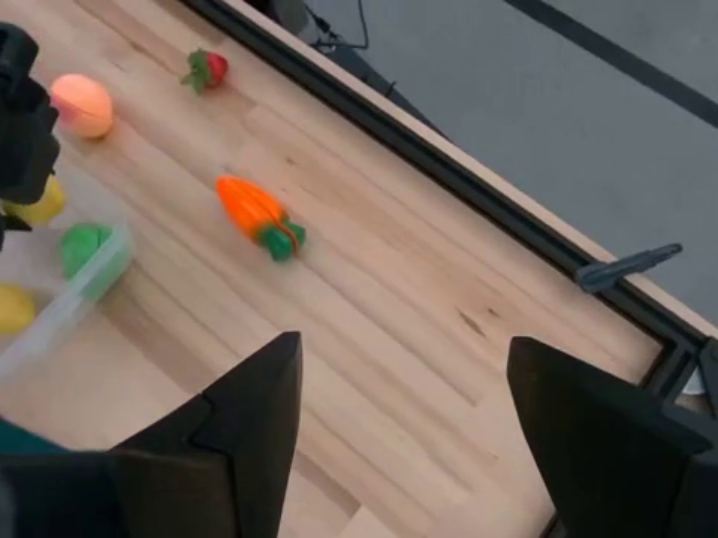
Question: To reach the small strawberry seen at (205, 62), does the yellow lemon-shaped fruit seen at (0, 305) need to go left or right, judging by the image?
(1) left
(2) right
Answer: (2) right

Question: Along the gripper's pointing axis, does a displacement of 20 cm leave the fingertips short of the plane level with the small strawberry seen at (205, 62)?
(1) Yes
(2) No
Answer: (1) Yes

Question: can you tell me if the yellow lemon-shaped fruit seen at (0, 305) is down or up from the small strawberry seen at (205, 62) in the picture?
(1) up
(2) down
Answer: (2) down

